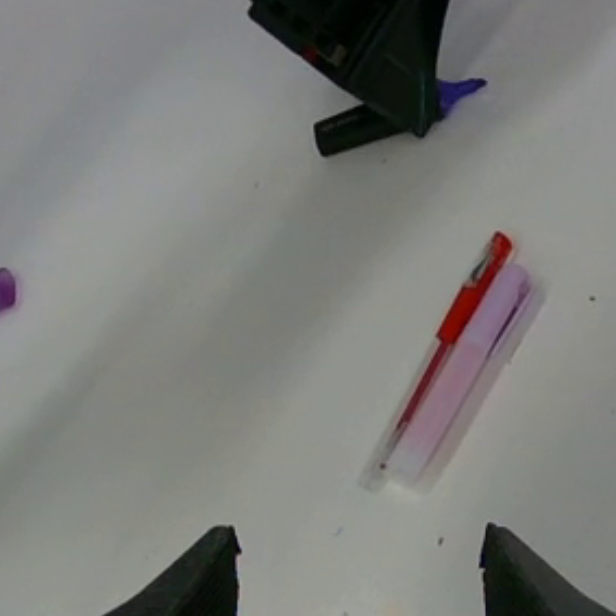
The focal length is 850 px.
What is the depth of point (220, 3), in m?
0.566
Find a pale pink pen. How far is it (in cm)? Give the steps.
Position in the image: (510, 292)
Edge pixels: (397, 478), (521, 270)
Span in the image = √((521 − 397)² + (478 − 270)²) = 242 px
Real span ≈ 11.5 cm
Depth = focal length × real span ÷ span in the image = 850 × 11.5 ÷ 242 = 40.4 cm
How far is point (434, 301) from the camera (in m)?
0.431
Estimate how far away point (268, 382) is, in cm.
44.1
